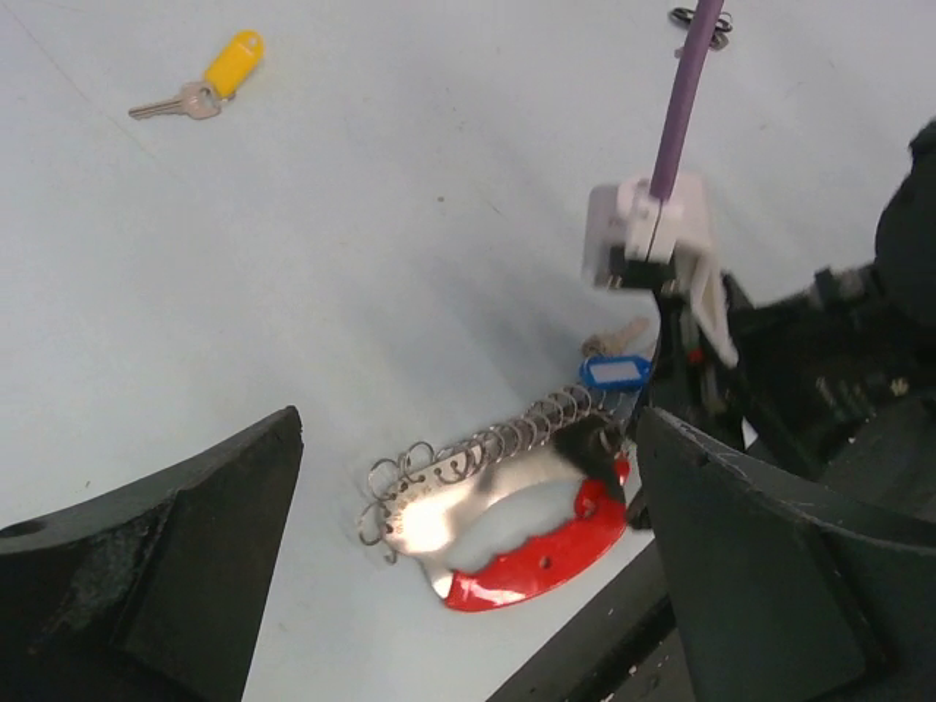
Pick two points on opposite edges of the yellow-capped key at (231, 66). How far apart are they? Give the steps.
True size ~ 4.3 cm
Endpoints: (215, 87), (258, 34)
Apparent size = sqrt((258 - 215)**2 + (87 - 34)**2) = 68 px
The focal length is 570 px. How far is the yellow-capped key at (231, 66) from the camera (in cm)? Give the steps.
Distance from the camera = focal length * true size / apparent size = 570 * 4.3 / 68 = 36.0 cm
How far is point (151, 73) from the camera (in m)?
0.36
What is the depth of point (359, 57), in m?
0.39
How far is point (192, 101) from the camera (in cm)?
35.6
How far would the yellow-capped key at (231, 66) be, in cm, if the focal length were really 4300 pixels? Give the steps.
Distance from the camera = focal length * true size / apparent size = 4300 * 4.3 / 68 = 271.9 cm
